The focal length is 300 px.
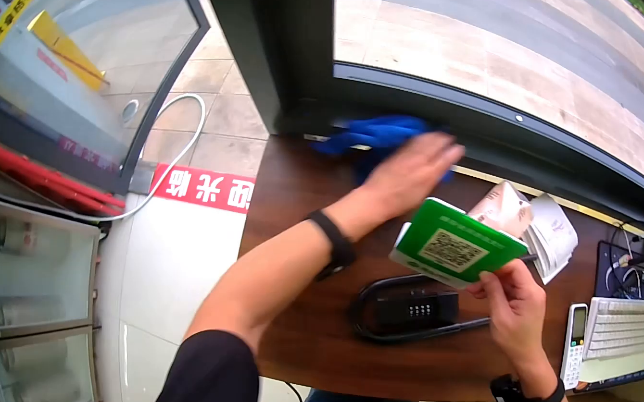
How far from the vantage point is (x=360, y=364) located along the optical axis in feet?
1.296

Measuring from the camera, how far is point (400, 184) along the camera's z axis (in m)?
0.386

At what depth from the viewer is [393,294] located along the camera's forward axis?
40.5cm

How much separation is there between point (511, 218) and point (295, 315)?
1.159 feet

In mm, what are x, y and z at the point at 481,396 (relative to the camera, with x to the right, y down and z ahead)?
(265, 336, 371)

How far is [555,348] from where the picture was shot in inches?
14.60

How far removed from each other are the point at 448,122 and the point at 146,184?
1.516 metres

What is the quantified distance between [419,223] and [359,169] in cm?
22.2

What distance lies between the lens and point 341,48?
171.5cm

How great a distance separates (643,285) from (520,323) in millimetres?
575

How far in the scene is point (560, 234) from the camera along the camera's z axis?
0.403 m

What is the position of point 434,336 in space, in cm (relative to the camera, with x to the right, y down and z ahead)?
(16.7, 20.6, 39.3)

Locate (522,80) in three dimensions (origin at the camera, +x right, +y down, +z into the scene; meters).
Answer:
(1.336, -0.908, 1.603)

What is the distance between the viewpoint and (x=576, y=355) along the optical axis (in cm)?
34.4

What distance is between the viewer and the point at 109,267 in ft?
4.206

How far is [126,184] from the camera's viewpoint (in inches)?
55.00

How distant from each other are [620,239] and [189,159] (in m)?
1.829

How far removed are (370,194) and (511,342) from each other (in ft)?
0.829
